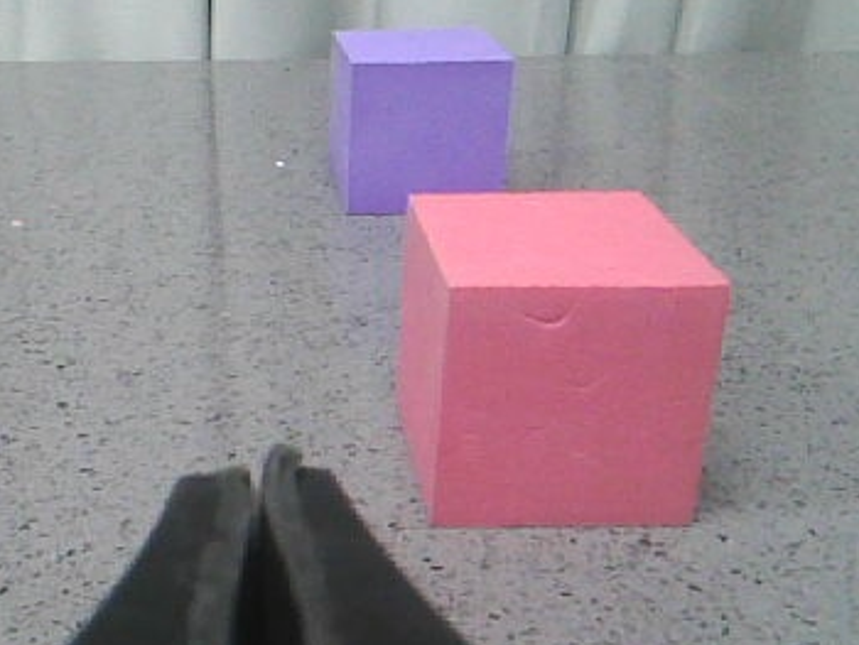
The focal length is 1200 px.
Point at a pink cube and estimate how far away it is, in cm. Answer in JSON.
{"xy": [563, 312], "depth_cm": 25.1}
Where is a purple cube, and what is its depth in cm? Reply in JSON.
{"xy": [423, 94], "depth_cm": 44.5}
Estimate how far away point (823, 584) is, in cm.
25.3
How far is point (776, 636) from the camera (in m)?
0.239
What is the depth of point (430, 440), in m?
0.274
